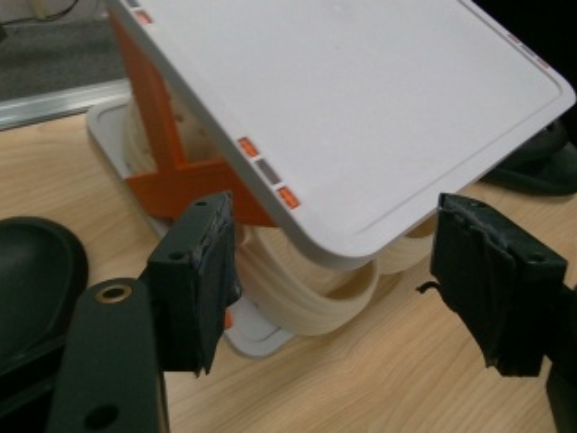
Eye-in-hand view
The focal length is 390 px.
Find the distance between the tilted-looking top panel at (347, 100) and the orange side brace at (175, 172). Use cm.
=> 10.0 cm
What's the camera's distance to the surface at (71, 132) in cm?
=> 33.8 cm
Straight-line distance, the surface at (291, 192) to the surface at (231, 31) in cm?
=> 9.7 cm
